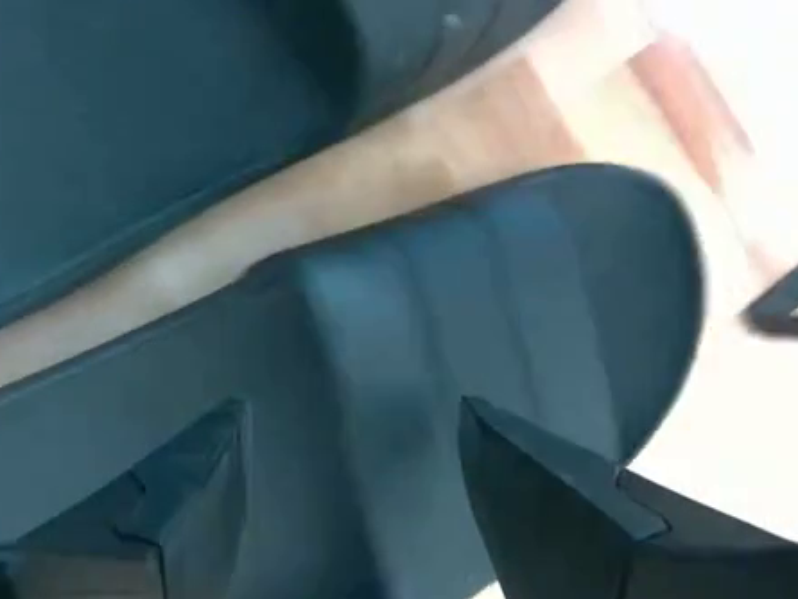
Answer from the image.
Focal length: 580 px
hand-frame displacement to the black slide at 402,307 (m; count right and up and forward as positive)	[0.010, 0.012, 0.031]
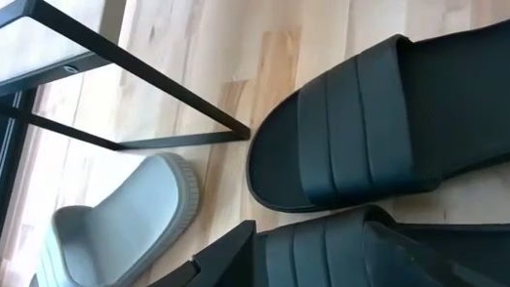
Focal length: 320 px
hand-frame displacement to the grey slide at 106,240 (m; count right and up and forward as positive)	[-0.199, -0.121, 0.197]
